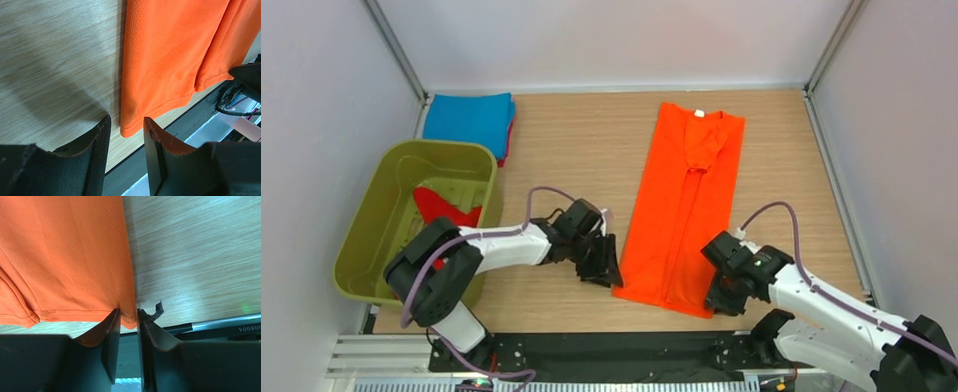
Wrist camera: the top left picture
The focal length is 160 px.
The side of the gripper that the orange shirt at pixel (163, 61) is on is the right.
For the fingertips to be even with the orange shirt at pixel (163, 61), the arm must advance 39 millimetres.
